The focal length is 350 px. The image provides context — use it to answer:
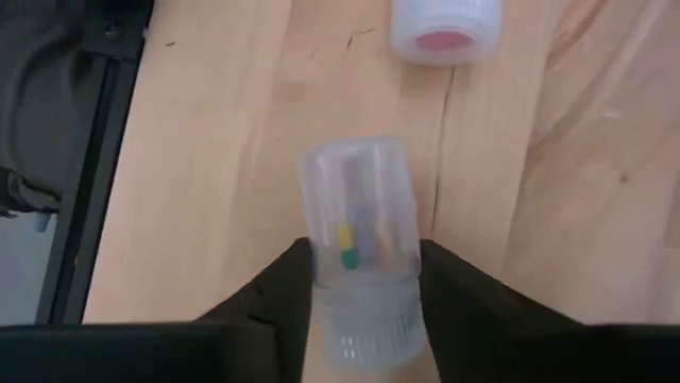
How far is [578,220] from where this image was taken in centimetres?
11.2

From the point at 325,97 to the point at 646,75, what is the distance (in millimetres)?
105

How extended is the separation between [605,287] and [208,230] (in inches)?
5.38

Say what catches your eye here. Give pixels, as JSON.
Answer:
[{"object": "clear vial", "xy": [359, 250]}]

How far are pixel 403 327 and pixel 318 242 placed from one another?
0.110ft

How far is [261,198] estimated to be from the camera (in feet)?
0.414

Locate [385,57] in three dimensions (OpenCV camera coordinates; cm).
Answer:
(1.7, -4.8, 12.1)

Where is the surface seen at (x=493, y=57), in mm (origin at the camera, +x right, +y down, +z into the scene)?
(53, -47, 116)

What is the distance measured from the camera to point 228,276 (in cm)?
12.7

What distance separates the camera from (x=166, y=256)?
0.430 ft

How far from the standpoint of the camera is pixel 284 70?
0.414 feet

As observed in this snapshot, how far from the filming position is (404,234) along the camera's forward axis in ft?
0.311

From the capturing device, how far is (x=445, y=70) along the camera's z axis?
0.118 meters

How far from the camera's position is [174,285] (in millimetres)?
130

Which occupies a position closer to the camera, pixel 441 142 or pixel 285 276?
pixel 285 276

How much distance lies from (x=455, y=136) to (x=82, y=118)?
145 millimetres

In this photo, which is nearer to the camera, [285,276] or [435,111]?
[285,276]
